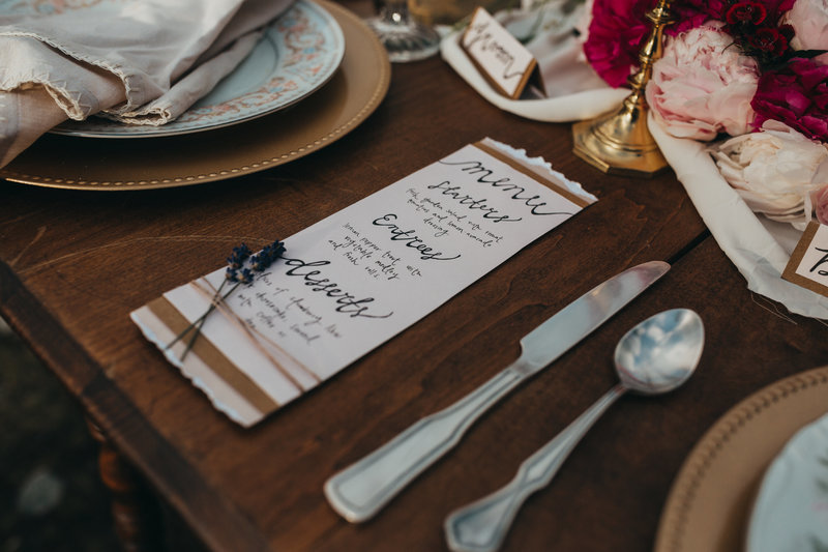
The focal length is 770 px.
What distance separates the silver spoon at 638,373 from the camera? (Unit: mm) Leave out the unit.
370
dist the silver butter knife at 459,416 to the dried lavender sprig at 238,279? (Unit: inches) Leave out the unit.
5.4
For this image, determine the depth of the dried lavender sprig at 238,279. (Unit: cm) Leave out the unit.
39.7
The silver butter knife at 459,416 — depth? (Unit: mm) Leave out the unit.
347
